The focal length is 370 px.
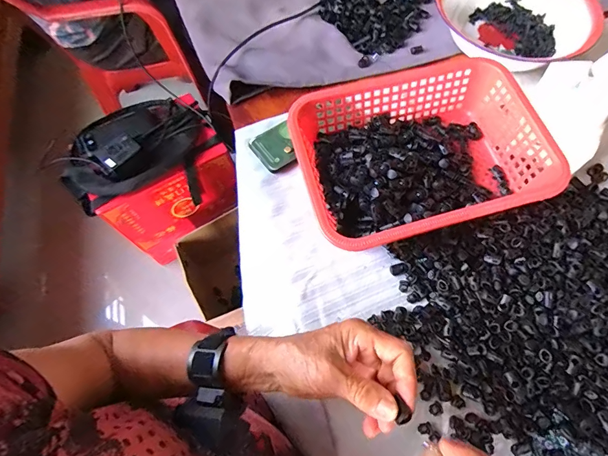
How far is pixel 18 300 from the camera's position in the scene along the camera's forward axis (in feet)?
3.143

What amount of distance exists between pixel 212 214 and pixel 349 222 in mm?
575

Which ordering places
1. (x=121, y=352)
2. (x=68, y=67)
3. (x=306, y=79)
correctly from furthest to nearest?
(x=68, y=67)
(x=306, y=79)
(x=121, y=352)

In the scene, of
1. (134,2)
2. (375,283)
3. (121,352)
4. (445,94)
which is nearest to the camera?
(121,352)

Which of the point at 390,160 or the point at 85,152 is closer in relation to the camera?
the point at 390,160

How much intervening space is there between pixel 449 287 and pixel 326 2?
0.534 meters

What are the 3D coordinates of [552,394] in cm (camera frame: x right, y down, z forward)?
(25.1, 16.8, 34.8)

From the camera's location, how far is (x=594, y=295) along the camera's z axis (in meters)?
0.363

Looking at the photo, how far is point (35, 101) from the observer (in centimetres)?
115.5

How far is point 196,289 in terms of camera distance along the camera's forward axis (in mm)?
949

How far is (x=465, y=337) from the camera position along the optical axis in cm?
39.3

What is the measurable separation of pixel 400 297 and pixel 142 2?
72.7cm

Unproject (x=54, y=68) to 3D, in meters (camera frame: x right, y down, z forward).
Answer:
(-0.685, -0.442, 1.089)

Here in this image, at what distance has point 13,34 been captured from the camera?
1.091 metres

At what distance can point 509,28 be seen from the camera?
59.5 cm

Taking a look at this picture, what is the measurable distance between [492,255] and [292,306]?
0.797 feet

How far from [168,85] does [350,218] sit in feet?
2.788

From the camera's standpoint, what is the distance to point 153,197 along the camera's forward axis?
79.7 centimetres

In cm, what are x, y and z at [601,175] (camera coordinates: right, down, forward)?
(40.2, -7.0, 45.9)

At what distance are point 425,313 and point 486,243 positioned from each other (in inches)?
4.47

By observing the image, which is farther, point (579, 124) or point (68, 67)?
point (68, 67)

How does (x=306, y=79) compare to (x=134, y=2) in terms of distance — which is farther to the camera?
(x=134, y=2)

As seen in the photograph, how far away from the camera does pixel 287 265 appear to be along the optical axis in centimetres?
46.7
